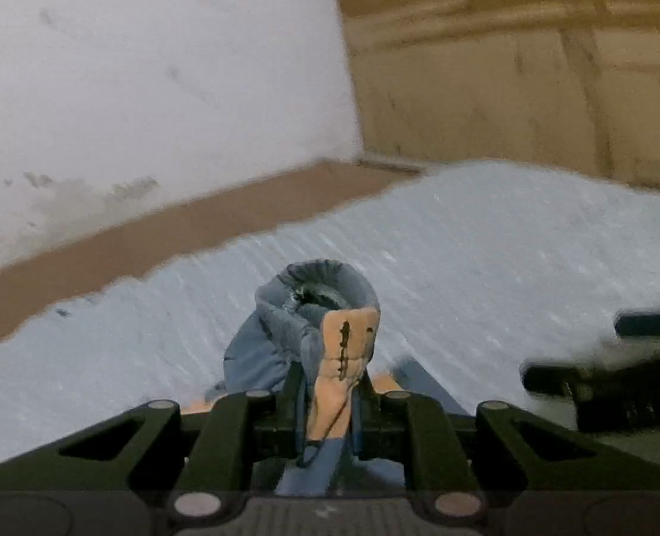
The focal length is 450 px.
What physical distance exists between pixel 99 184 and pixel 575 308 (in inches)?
50.94

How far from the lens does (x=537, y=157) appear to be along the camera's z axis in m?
0.898

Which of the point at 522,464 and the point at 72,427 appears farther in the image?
the point at 72,427

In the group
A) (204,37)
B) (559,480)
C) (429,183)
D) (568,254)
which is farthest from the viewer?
(204,37)

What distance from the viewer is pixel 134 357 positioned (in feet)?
1.336

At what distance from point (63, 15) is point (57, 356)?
113.3cm

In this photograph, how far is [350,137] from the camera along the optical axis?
1539mm

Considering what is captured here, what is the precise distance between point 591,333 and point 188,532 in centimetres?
32.9

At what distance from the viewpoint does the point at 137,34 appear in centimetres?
111.8

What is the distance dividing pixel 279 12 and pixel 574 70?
978mm

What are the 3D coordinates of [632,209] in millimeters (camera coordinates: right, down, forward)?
(409, -79, 492)

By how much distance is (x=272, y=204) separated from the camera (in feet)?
3.487

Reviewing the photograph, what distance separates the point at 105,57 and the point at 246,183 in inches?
24.23

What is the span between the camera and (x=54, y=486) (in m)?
0.057

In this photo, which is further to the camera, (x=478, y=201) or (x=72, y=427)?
(x=478, y=201)

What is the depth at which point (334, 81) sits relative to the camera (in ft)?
4.748

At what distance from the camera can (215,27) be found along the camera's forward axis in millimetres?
1218

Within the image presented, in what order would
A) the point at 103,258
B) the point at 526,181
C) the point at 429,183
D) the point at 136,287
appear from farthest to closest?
the point at 103,258, the point at 429,183, the point at 526,181, the point at 136,287

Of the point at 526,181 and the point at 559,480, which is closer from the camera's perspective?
the point at 559,480

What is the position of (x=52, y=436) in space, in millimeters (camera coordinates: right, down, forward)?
(-239, 146, 307)

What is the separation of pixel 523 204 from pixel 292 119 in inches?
40.39

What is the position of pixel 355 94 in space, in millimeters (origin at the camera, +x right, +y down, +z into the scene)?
(89, -612, 1479)

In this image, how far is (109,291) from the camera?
1.904ft
